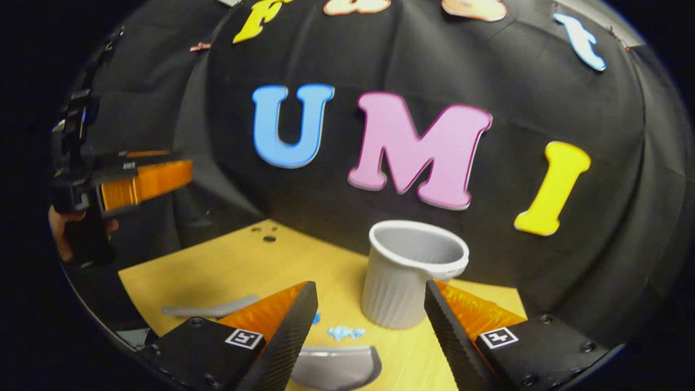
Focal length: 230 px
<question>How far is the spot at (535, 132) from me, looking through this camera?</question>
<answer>around 38.3 cm</answer>
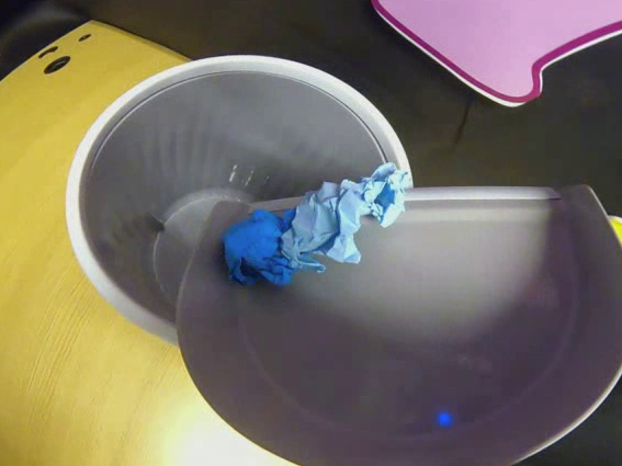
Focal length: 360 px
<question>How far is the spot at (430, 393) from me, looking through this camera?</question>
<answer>around 13.1 cm</answer>
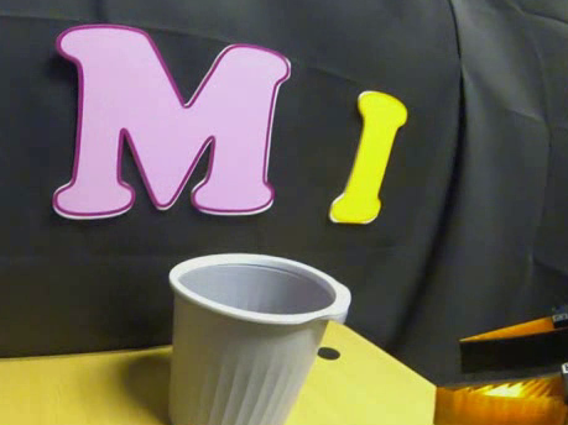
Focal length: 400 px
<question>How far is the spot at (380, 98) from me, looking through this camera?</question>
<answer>around 73.7 cm</answer>
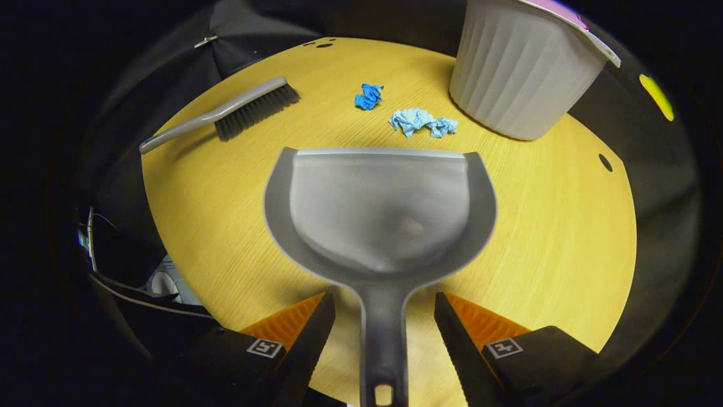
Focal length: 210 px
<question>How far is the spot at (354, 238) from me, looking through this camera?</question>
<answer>around 18.0 cm</answer>
